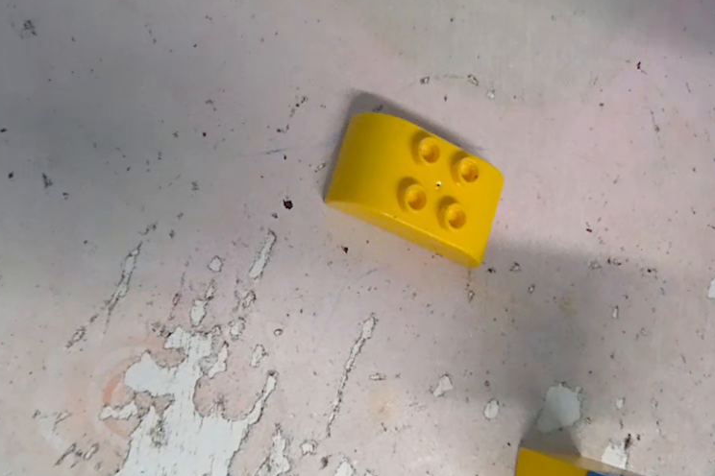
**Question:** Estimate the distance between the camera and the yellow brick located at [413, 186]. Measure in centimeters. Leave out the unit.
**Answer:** 21.5

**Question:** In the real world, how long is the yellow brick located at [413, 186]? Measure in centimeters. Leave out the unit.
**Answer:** 6.0

